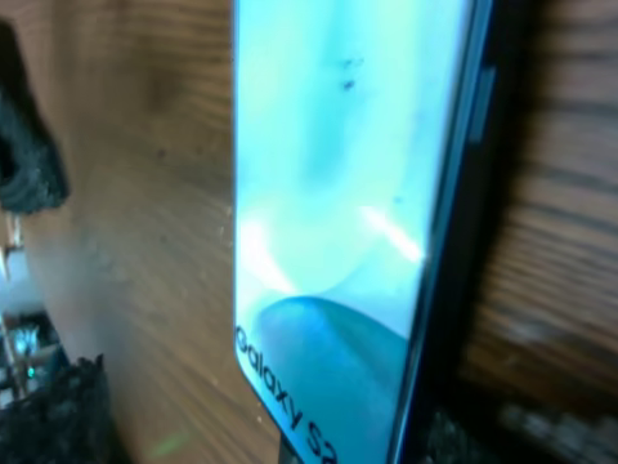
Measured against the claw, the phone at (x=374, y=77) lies right.
